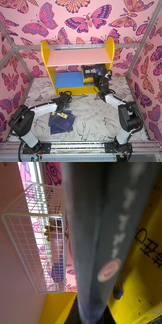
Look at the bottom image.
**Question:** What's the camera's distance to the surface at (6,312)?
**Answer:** 18.4 cm

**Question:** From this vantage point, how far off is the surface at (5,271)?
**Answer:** 17.2 cm

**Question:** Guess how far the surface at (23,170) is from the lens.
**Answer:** 26.0 cm

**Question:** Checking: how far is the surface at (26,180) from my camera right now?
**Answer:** 27.3 cm

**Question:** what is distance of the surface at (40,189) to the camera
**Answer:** 24.5 cm

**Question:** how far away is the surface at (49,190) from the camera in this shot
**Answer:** 26.5 cm

